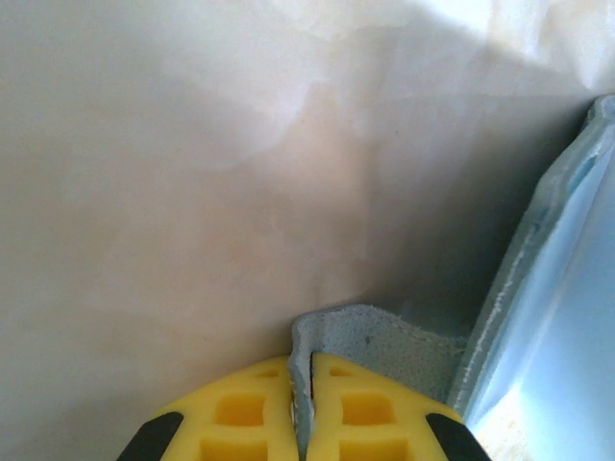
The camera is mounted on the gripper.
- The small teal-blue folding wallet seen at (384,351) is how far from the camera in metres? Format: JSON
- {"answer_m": 0.092}
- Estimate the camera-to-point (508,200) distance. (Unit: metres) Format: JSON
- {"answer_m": 0.097}
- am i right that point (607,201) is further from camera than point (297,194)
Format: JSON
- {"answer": true}
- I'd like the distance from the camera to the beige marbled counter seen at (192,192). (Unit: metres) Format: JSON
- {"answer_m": 0.054}
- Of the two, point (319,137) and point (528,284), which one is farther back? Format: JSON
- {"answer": "point (528,284)"}
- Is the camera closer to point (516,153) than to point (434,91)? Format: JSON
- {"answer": false}
